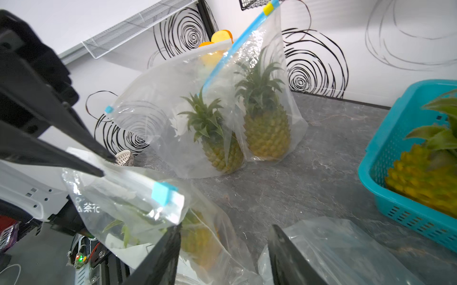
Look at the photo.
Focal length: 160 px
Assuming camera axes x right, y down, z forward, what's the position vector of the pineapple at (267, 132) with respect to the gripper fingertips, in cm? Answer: (9.6, -7.1, 26.0)
